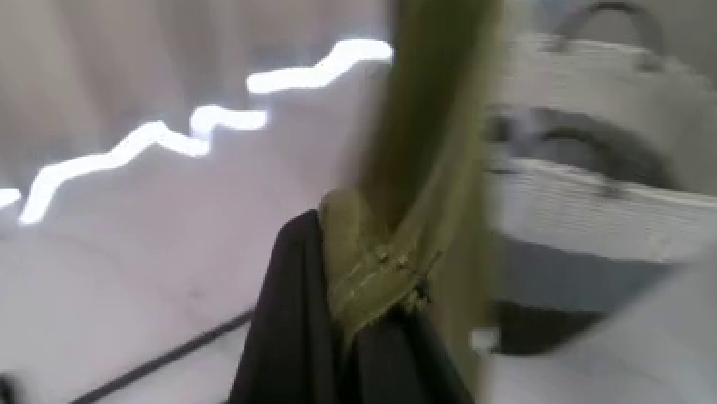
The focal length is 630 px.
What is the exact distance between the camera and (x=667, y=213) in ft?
2.826

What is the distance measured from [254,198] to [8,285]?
56.3 centimetres

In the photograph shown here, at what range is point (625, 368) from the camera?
1180mm

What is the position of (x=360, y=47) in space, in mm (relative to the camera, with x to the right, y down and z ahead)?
(-1, -416, 1747)

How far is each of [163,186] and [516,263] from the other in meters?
0.842

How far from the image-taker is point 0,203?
136.0 centimetres

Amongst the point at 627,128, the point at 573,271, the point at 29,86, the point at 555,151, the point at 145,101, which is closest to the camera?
the point at 555,151

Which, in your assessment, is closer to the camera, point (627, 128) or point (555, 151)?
point (555, 151)

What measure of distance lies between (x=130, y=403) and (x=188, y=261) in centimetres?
32.7

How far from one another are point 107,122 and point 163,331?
1.800ft

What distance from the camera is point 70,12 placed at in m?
1.230

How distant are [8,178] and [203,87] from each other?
19.69 inches

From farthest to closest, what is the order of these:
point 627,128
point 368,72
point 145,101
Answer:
point 368,72 > point 145,101 > point 627,128

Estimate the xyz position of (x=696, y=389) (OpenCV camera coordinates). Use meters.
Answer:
(0.582, 0.329, 1.160)

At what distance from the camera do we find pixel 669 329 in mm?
1236

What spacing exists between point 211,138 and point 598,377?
0.998 meters

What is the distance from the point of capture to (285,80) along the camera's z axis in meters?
1.666

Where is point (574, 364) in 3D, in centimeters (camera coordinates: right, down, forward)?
(38.6, 29.5, 118.1)

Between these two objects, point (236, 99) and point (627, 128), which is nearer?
point (627, 128)

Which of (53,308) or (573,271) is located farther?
(53,308)

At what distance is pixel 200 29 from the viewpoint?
140.7 centimetres

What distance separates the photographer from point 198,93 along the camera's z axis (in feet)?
4.951

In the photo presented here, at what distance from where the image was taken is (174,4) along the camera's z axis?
133.4cm
